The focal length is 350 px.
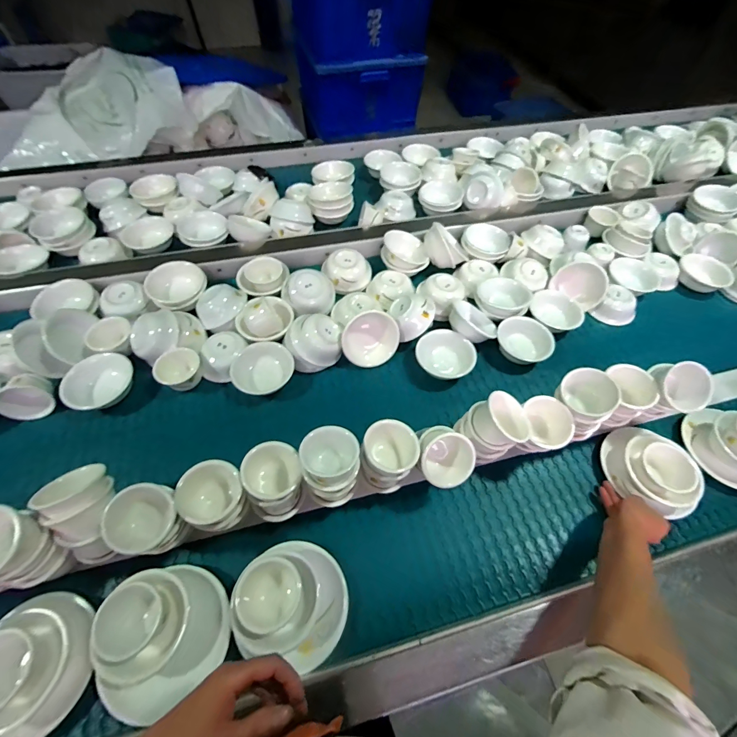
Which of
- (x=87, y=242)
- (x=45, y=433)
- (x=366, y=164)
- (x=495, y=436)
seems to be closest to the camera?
(x=495, y=436)

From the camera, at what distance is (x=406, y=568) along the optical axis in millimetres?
520

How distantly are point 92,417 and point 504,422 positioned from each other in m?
0.691

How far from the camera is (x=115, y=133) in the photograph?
1146mm

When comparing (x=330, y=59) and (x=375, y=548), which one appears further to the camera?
(x=330, y=59)

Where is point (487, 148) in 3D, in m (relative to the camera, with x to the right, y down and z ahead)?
(0.362, -0.669, 1.064)

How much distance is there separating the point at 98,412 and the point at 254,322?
12.32 inches

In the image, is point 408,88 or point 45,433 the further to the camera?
point 408,88

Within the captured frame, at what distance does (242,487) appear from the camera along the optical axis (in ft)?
1.496

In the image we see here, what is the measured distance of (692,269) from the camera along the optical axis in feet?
2.713

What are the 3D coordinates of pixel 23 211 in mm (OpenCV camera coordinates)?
(-876, -397, 886)

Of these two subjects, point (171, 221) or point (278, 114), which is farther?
point (278, 114)

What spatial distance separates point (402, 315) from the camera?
683 millimetres

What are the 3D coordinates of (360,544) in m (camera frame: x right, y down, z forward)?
(-0.012, 0.268, 0.532)

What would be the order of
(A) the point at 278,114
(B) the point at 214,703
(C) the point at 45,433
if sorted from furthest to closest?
(A) the point at 278,114, (C) the point at 45,433, (B) the point at 214,703

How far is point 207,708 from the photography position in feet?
0.950

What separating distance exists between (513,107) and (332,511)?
2490 mm

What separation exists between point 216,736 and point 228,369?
489 millimetres

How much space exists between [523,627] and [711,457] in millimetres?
475

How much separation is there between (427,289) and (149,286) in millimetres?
579

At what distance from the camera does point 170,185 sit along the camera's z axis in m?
0.900

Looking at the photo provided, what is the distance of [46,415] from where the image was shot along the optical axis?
61.6cm

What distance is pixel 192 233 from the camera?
834mm
